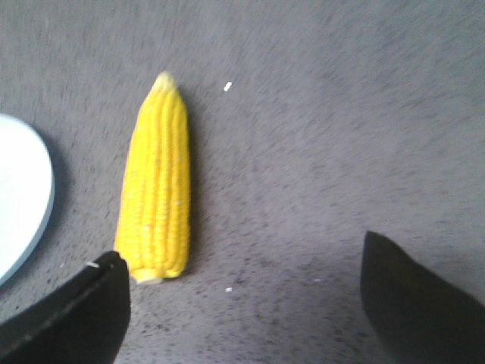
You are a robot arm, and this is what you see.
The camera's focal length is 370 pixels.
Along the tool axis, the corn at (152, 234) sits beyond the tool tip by 12.1 centimetres.
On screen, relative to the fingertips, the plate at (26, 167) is higher.
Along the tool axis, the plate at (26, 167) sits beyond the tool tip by 21.4 centimetres.
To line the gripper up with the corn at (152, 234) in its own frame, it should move 6.2 centimetres left and 5.5 centimetres down.
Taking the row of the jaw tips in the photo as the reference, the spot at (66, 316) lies below it.
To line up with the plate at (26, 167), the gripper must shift left.
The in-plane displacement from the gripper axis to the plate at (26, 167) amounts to 19.4 centimetres left and 4.1 centimetres down.
